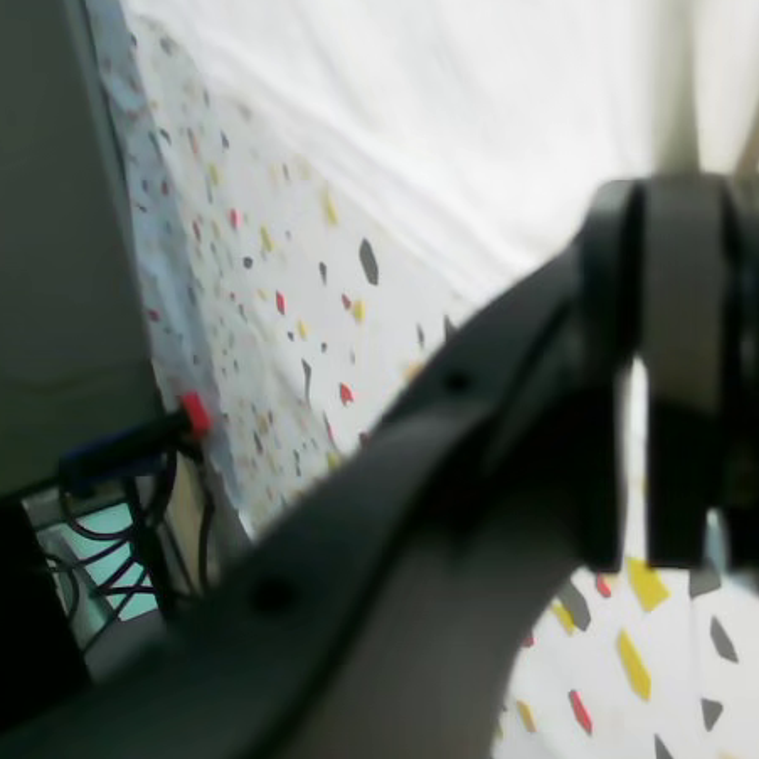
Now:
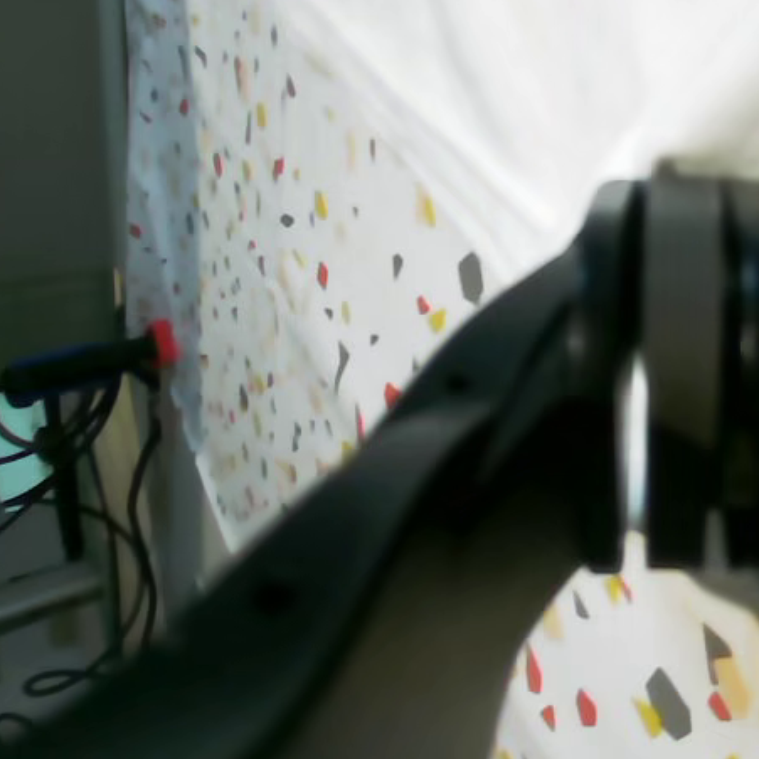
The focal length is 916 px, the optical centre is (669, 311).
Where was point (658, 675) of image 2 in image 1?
hidden
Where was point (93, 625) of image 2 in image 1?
hidden
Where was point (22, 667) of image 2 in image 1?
hidden
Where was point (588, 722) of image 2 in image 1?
hidden
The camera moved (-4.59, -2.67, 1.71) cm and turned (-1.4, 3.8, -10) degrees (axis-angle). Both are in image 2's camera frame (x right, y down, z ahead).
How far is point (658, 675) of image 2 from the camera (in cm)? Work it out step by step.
In image 1: hidden, so can't triangulate
Estimated depth: about 19.2 cm
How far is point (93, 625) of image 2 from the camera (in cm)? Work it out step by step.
In image 1: hidden, so can't triangulate
Estimated depth: about 117.0 cm
